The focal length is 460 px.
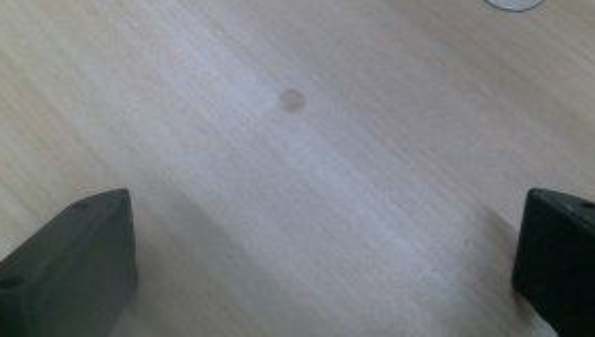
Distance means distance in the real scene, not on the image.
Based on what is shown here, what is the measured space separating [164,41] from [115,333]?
73 mm

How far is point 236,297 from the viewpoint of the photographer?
98 mm

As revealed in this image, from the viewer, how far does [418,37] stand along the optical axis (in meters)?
0.121

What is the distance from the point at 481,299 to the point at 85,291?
79 millimetres

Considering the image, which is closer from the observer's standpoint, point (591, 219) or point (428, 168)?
point (591, 219)

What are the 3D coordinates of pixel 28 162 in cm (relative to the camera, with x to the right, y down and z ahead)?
(-6.5, -0.2, 10.8)

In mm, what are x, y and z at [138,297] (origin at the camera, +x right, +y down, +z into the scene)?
(-35, 28, 98)

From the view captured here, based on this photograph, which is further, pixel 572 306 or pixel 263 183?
pixel 263 183

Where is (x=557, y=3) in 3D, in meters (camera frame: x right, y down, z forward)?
(0.069, -0.044, 0.125)

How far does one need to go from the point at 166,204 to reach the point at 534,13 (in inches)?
4.20

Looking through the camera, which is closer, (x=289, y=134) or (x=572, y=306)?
(x=572, y=306)

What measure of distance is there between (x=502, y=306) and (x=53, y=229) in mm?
89

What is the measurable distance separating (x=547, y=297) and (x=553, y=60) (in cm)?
6.7

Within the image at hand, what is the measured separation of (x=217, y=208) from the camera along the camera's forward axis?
0.345 feet

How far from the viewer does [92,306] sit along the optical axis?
0.070 meters

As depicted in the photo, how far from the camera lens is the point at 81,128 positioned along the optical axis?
4.40 inches

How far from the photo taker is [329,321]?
9.7 centimetres

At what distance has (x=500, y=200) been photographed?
0.107 m

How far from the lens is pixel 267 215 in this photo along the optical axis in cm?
10.5

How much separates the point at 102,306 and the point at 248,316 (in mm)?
33

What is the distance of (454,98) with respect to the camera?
11.5cm
